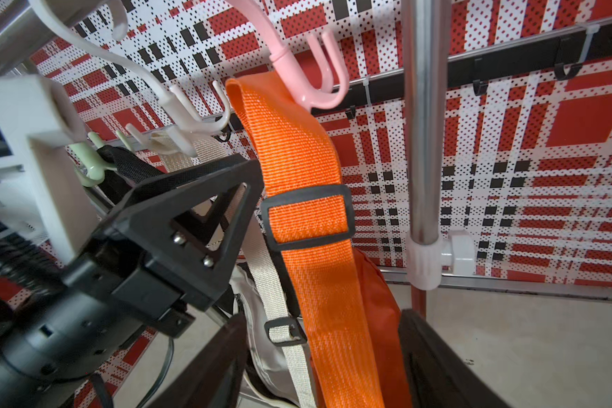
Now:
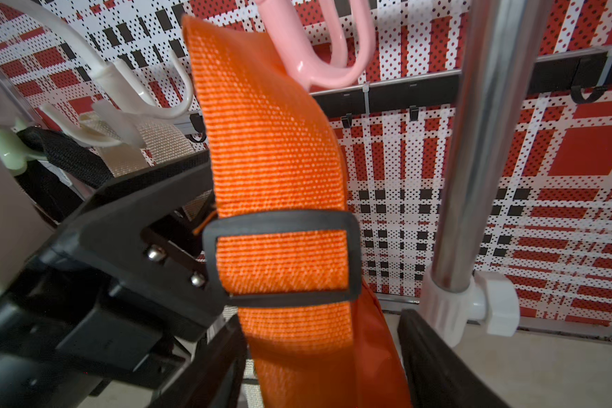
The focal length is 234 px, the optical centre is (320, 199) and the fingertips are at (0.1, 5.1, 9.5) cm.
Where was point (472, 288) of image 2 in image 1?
[440, 240]
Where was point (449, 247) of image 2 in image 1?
[419, 210]
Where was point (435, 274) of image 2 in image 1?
[413, 233]
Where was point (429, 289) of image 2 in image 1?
[409, 245]
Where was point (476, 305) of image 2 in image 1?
[444, 255]
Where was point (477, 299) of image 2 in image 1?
[445, 250]
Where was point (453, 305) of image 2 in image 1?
[425, 255]
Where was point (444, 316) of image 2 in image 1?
[421, 265]
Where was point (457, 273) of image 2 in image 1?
[426, 229]
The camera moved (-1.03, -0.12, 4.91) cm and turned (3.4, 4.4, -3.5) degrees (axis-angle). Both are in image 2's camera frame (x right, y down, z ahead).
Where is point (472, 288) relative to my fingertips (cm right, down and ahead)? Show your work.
Same point in image 1: (440, 240)
Lens distortion: small
Corrected for the turn = (440, 240) rotated by (-3.4, -4.4, 3.5) degrees = (416, 259)
Shift in x = 416 - 472 = -56 px
Pixels from centre = 416 - 320 = 96 px
Depth = (focal length * move right - pixels from centre * move ahead) / shift = (234 * (-1.03) - 96 * 4.91) / (-56) = (-241.02 - 471.36) / (-56) = -712.38 / (-56) = 12.7 cm
Right of the camera ≈ 8.3 cm
Down from the camera ≈ 4.5 cm
Offset = (right, down, depth) - fingertips = (8.3, 4.5, 12.7) - (0.1, 5.1, 9.5) = (8.2, -0.6, 3.2) cm
Would closing now pinch that exact spot? no
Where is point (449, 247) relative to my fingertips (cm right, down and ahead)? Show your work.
Same point in image 1: (419, 210)
Lens distortion: small
Corrected for the turn = (419, 210) rotated by (-3.4, -4.4, 3.5) degrees = (398, 229)
Shift in x = 398 - 449 = -51 px
Pixels from centre = 398 - 320 = 78 px
Depth = (focal length * move right - pixels from centre * move ahead) / shift = (234 * (-1.03) - 78 * 4.91) / (-51) = (-241.02 - 382.98) / (-51) = -624 / (-51) = 12.2 cm
Right of the camera = (x - centre x) * depth / focal length = (449 - 320) * 12.2 / 234 = 6.7 cm
Down from the camera = (y - centre y) * depth / focal length = (247 - 199) * 12.2 / 234 = 2.5 cm
Offset = (right, down, depth) - fingertips = (6.7, 2.5, 12.2) - (0.1, 5.1, 9.5) = (6.6, -2.6, 2.7) cm
Would closing now pinch that exact spot? no
